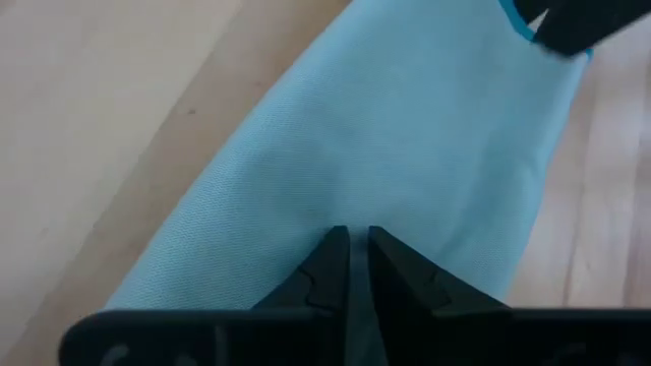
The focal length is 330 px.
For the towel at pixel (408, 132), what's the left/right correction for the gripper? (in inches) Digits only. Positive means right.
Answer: +0.8
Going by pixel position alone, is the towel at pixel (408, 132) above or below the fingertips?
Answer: above
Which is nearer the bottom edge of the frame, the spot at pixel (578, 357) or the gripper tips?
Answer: the spot at pixel (578, 357)
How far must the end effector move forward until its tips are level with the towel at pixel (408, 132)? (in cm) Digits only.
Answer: 2.5
